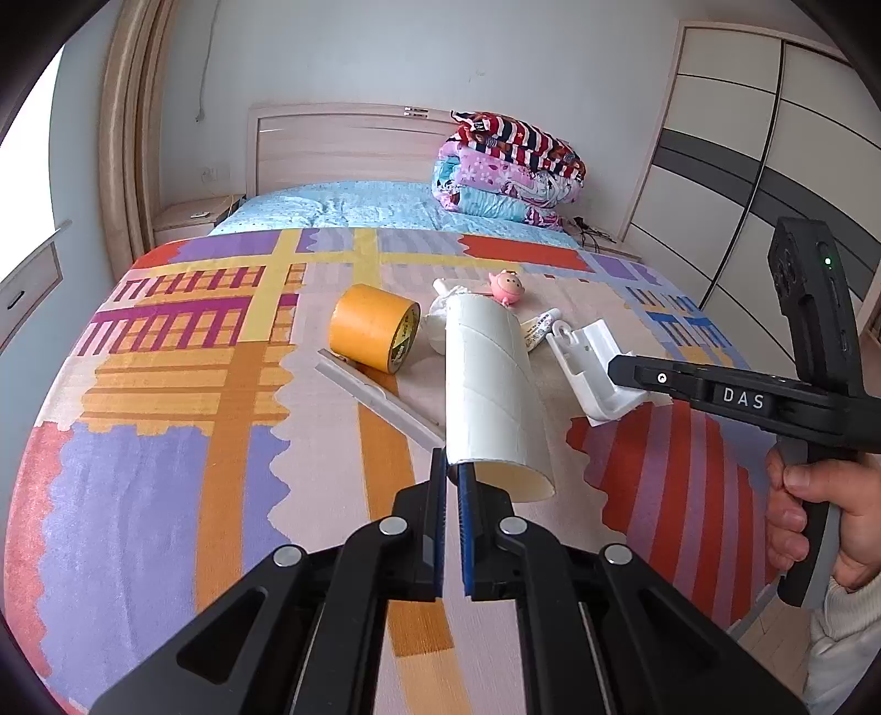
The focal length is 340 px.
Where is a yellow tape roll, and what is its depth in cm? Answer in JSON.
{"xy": [374, 324], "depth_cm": 18.3}
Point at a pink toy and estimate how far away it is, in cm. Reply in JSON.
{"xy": [506, 286], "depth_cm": 28.7}
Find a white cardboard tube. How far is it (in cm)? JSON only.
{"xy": [494, 406], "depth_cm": 12.7}
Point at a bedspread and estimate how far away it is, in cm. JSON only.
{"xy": [191, 443], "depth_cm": 14.7}
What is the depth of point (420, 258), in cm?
33.8
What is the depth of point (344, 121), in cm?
131.1
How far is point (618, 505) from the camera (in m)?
0.17
